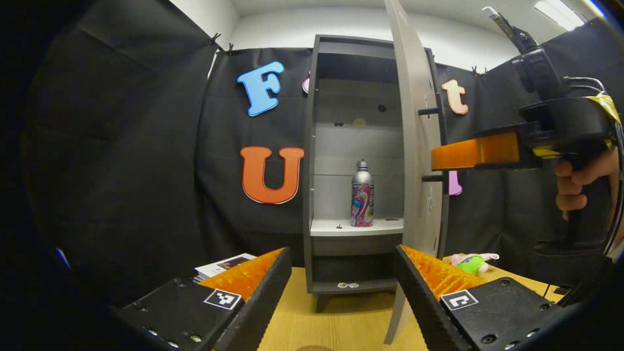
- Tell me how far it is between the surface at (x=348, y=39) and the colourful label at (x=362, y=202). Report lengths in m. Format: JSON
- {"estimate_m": 0.540}
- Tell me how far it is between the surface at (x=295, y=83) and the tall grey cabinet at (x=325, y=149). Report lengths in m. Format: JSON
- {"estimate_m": 0.536}
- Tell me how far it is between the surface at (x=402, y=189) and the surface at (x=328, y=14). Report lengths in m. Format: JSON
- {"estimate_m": 1.881}
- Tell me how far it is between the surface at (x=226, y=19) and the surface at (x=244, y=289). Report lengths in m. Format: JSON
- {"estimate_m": 2.405}
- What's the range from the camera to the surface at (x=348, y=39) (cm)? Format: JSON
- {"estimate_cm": 49.2}
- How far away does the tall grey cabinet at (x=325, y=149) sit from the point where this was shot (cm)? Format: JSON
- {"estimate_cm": 74.5}
